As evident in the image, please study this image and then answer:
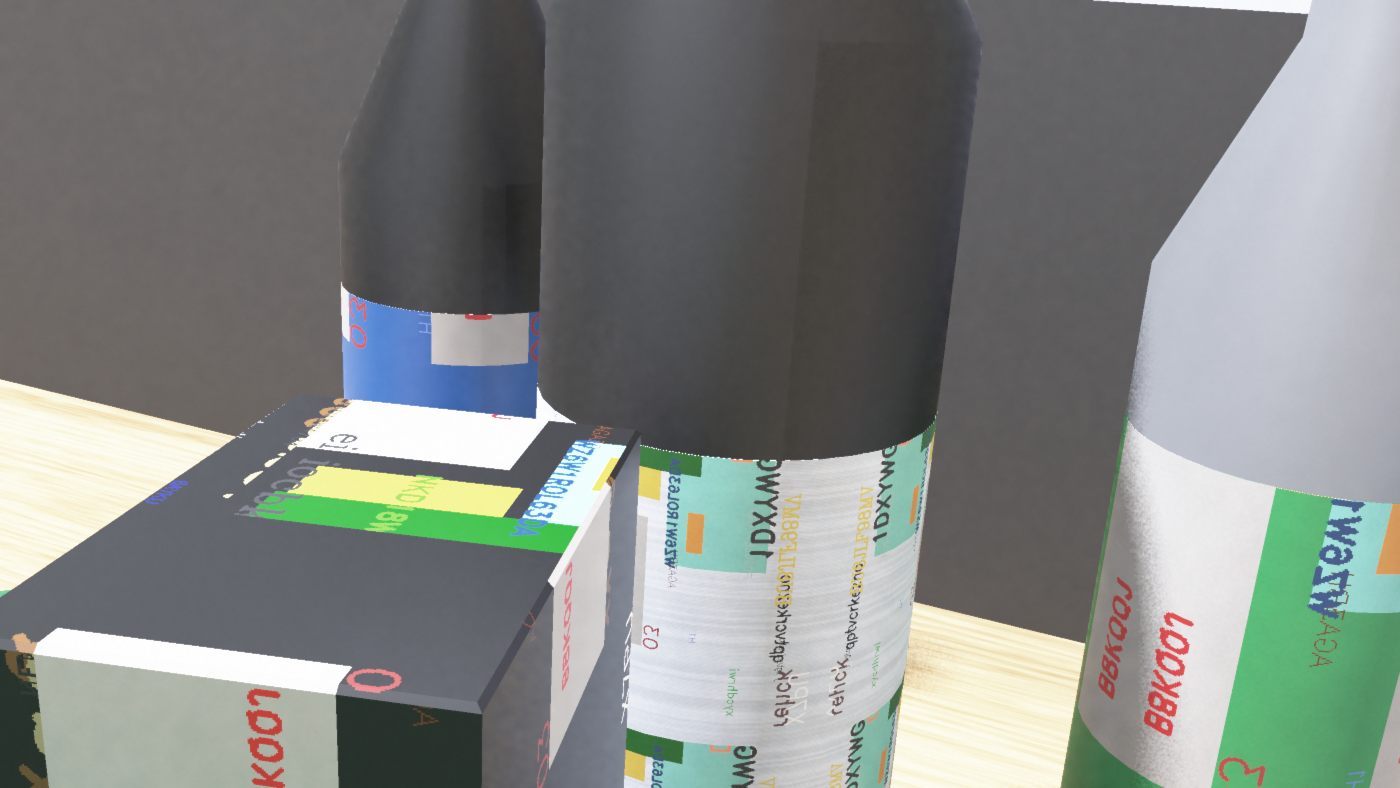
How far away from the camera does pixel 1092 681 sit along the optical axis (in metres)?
0.31

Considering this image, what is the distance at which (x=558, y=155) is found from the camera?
9.70 inches

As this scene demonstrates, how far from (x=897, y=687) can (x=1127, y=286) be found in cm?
23.4

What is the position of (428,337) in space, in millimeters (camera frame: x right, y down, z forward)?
(-75, -16, 350)

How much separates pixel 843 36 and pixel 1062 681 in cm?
32.7

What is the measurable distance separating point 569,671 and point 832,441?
0.09 m

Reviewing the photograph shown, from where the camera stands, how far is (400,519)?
169mm

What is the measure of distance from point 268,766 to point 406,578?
28 millimetres

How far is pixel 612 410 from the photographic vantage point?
24.7cm

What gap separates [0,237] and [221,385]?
6.38 inches

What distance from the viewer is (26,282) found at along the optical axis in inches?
27.40

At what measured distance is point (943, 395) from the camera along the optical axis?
501 millimetres

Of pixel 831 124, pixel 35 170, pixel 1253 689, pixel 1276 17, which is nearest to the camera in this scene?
pixel 831 124

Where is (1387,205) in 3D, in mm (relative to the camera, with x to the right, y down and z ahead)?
(133, -36, 245)

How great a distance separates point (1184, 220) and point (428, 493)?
0.18 m

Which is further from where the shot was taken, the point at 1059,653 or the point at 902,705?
the point at 1059,653

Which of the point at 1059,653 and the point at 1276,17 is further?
the point at 1059,653

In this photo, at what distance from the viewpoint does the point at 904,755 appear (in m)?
0.42

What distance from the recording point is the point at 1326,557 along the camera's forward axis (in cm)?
25.8

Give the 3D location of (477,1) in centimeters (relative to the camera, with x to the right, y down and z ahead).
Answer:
(-6.0, -10.5, 34.1)

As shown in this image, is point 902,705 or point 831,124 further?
point 902,705

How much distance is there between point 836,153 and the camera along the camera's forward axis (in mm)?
225

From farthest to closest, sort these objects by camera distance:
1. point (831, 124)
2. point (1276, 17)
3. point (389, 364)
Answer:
point (1276, 17), point (389, 364), point (831, 124)
